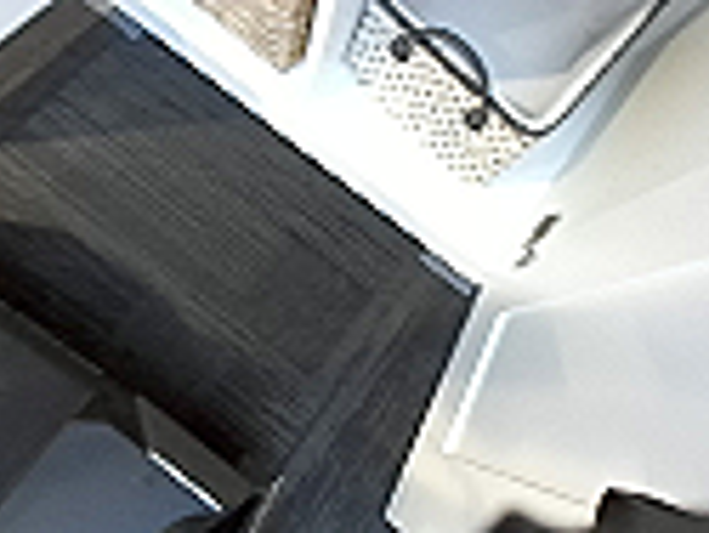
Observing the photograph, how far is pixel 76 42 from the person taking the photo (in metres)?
0.800

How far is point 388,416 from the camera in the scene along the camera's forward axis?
78.9 cm

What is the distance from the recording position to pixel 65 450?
17.68 inches

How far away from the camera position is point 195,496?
46.6 centimetres

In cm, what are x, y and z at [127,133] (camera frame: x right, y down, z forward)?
(-36.2, -21.3, 79.0)

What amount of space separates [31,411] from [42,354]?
5.8 cm

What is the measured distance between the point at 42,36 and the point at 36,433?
64.4 cm

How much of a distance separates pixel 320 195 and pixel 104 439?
0.501m

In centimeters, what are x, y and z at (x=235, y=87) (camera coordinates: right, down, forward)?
(-19.7, -29.6, 82.1)

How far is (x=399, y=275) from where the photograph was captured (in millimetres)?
838

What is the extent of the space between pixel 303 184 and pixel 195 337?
0.993ft

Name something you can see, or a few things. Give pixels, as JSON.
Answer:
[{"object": "perforated white basket", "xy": [439, 99]}]

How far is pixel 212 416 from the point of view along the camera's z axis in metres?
0.736

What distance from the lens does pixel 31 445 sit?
0.474 m

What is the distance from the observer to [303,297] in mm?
798
